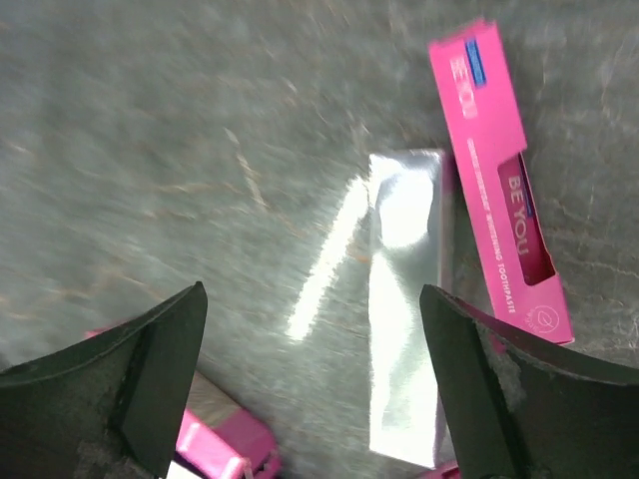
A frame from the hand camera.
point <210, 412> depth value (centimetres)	28.6
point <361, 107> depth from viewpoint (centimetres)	24.7
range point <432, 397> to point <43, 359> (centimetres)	17.8
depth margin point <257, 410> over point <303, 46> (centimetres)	4.4
